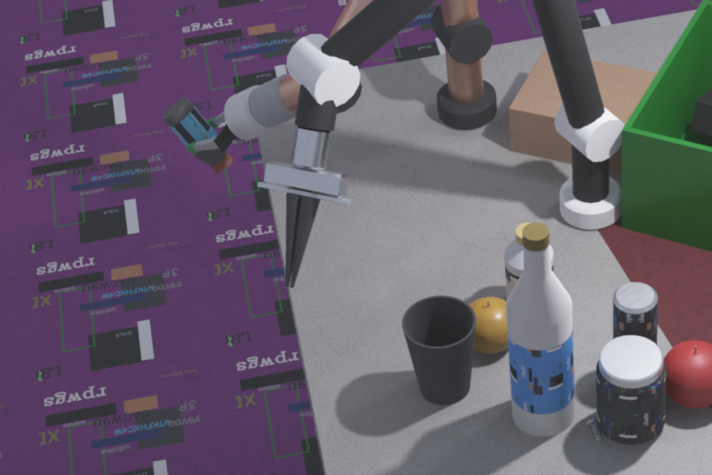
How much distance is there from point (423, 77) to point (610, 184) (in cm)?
39.7

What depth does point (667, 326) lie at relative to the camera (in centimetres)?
241.5

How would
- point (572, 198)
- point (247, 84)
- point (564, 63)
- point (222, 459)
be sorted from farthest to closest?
point (247, 84)
point (222, 459)
point (572, 198)
point (564, 63)

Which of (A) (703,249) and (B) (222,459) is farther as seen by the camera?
(B) (222,459)

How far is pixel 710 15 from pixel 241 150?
149.1cm

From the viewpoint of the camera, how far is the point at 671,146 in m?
2.42

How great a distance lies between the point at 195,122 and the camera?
2.60 meters

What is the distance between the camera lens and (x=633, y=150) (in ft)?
8.05

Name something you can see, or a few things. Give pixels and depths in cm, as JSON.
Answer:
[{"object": "jar", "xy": [630, 390], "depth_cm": 221.1}]

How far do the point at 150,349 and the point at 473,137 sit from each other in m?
1.03

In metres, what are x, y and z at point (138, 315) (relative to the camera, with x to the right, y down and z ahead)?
(-0.410, 0.147, 3.598)

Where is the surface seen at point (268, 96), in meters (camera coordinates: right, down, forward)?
(-0.113, -0.183, 2.481)

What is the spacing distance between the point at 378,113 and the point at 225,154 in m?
0.27

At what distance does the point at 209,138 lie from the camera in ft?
8.56

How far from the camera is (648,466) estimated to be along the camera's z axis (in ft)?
7.39

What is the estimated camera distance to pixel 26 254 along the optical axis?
3.76 metres

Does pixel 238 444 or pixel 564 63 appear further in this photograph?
pixel 238 444

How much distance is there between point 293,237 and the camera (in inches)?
92.33
